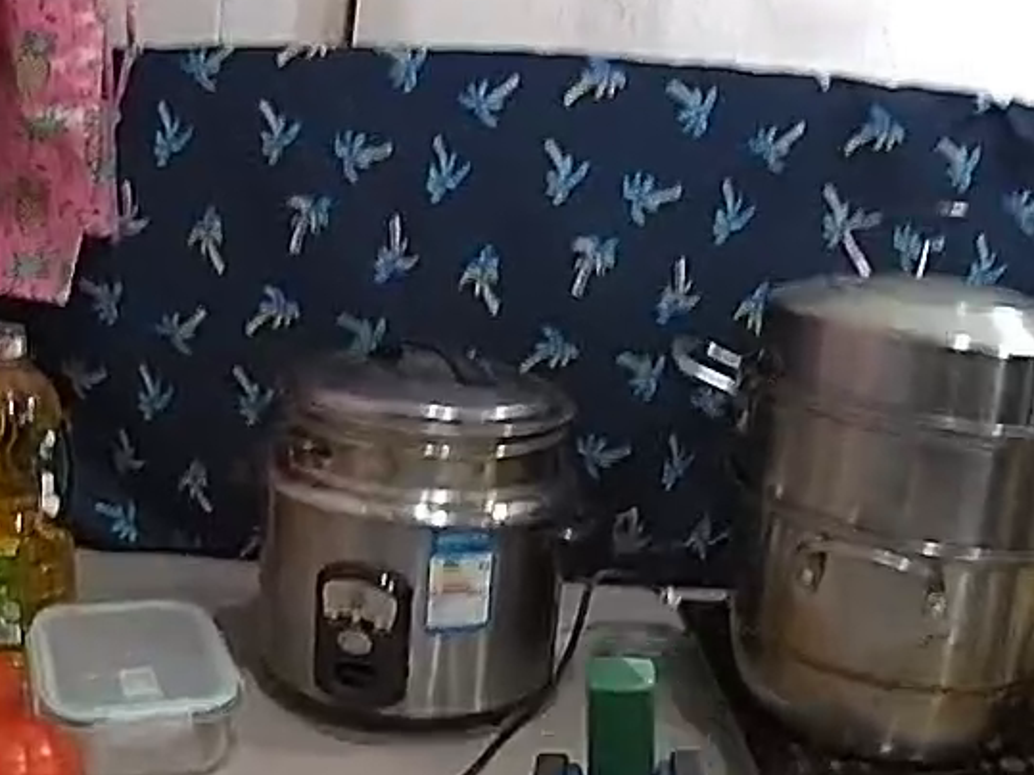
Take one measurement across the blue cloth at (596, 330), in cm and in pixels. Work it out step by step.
Real span: about 40.7 cm
Opposite edges: (587, 484), (613, 61)
Span in pixels = sqrt((613 - 587)^2 + (484 - 61)^2) = 424 px
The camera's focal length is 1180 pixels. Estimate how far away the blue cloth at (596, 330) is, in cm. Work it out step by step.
Distance from the camera = focal length * real span / span in pixels = 1180 * 40.7 / 424 = 113.3 cm
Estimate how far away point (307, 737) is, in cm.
86.2
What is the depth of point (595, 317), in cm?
109.3
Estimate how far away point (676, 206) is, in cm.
106.5
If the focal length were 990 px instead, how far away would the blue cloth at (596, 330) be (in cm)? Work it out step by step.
Distance from the camera = focal length * real span / span in pixels = 990 * 40.7 / 424 = 95.0 cm
